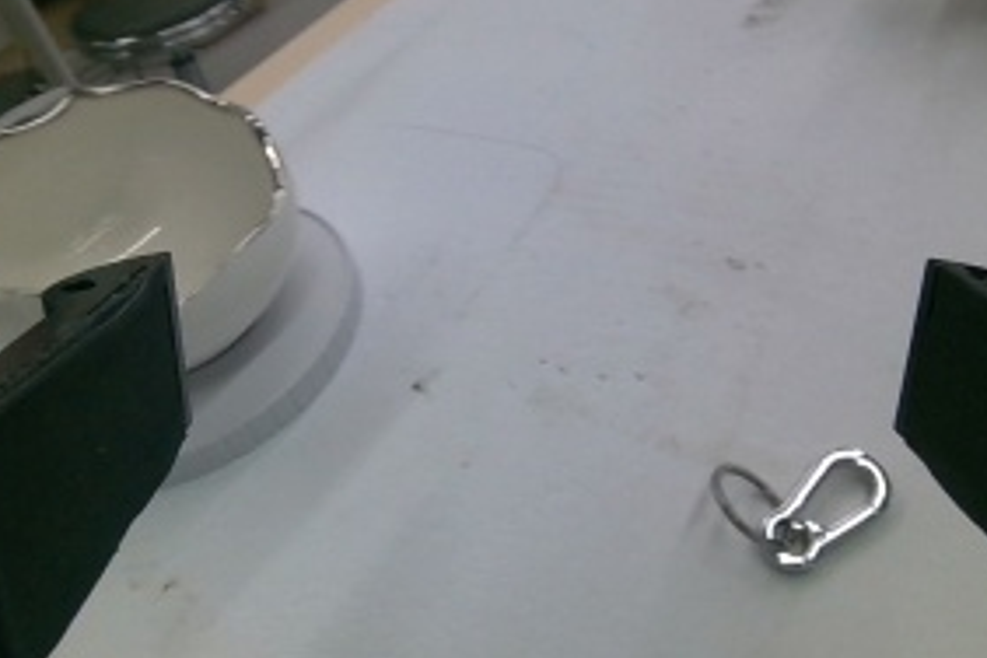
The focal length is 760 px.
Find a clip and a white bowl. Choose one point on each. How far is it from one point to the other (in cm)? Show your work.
Clip: at (792, 537), depth ≈ 23.3 cm
White bowl: at (138, 169), depth ≈ 34.9 cm
Difference in the image plane ≈ 28.1 cm
Depth difference = 34.9 - 23.3 = 11.6 cm
Straight-line distance = √(difference in the image plane² + depth difference²) = √(28.1² + 11.6²) = 30.4 cm
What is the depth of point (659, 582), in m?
0.23
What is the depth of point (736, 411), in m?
0.28
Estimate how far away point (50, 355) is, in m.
0.07
